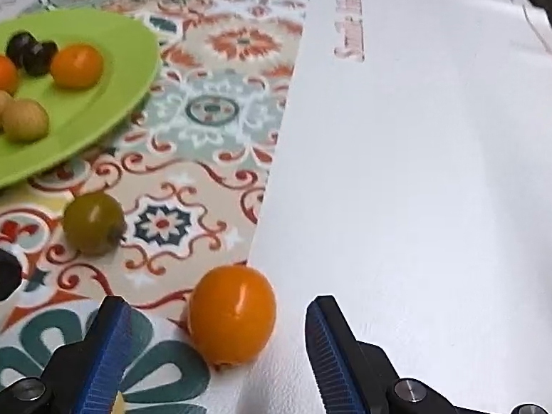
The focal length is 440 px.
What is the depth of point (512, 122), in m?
0.259
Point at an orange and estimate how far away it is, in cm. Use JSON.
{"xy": [232, 313], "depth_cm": 14.5}
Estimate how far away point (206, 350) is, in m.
0.148
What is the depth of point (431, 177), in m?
0.223
